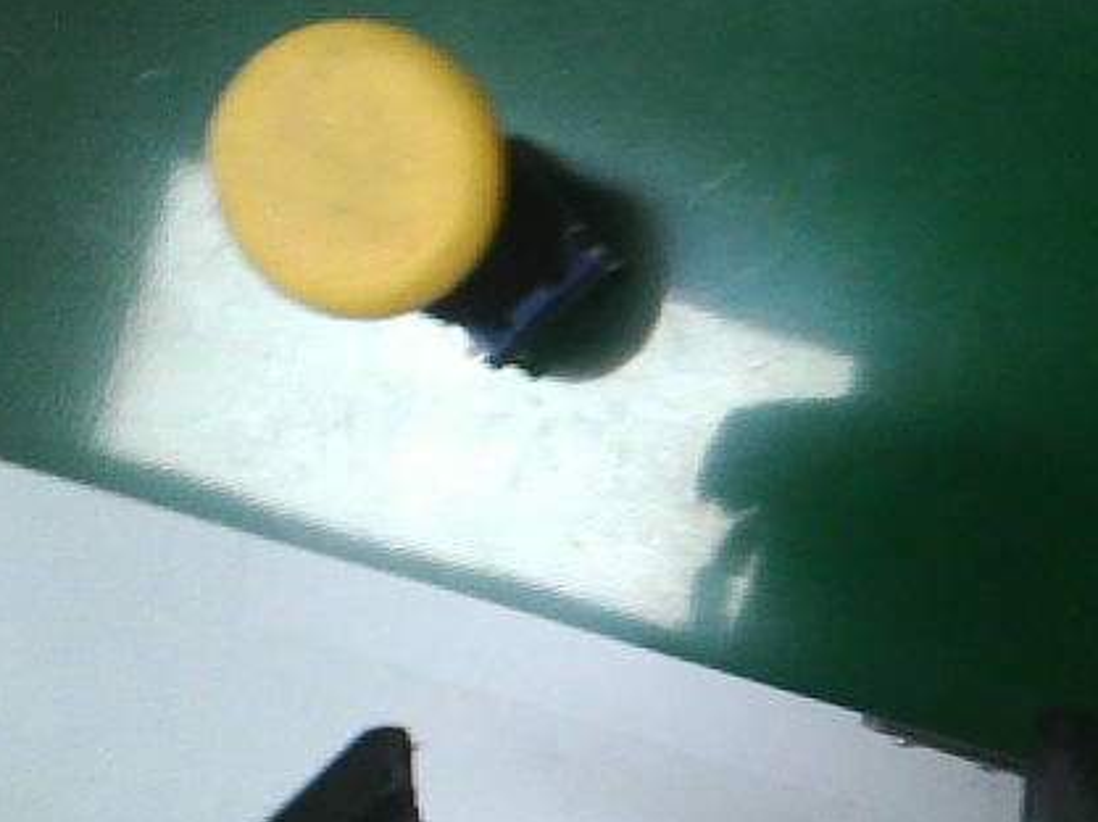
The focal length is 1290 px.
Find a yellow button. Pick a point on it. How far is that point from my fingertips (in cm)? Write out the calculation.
Where the fingertips would meet: at (751, 821), depth: about 11.7 cm
Yellow button: at (354, 146), depth: about 11.2 cm
Ahead = object depth - fingertip depth = 11.2 - 11.7 = -0.5 cm
Right of the fingertips: about -3.4 cm
Down from the fingertips: about -5.9 cm
Total distance = sqrt(ahead^2 + right^2 + down^2) = sqrt((-0.5)^2 + (-3.4)^2 + (-5.9)^2) = 6.8 cm
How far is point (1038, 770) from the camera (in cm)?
11.0
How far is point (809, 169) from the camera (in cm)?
23.2
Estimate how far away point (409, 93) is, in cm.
11.1
